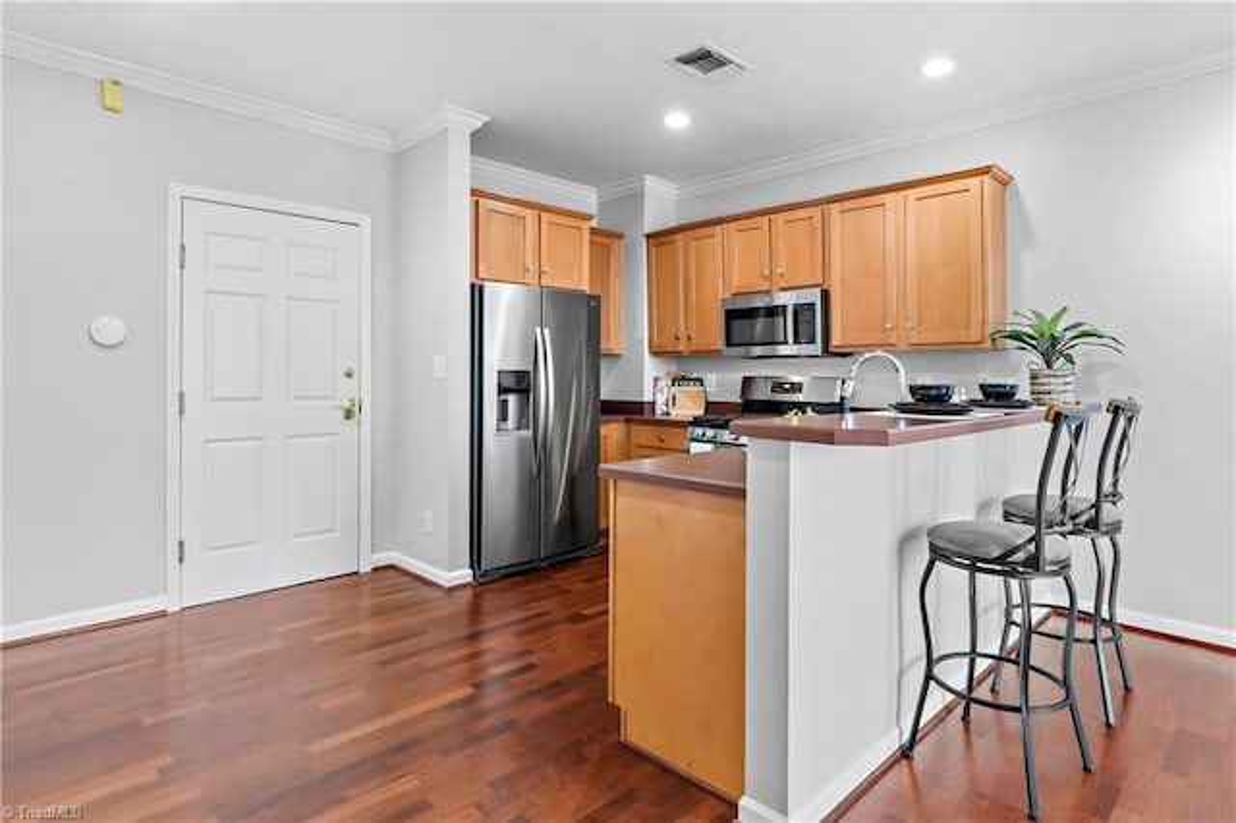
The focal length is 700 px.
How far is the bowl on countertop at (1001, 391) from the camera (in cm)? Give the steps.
Edge pixels: (979, 390), (1018, 391)
Physical size ≈ 17.0 cm
Size in the image = √((1018 - 979)² + (391 - 390)²) = 39 px
Distance from the camera = focal length · physical size / size in the image = 700 · 17.0 / 39 = 305.1 cm
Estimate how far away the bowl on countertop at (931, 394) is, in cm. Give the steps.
Edge pixels: (909, 393), (954, 393)
Physical size ≈ 17.0 cm
Size in the image = 954 - 909 = 45 px
Distance from the camera = focal length · physical size / size in the image = 700 · 17.0 / 45 = 264.4 cm
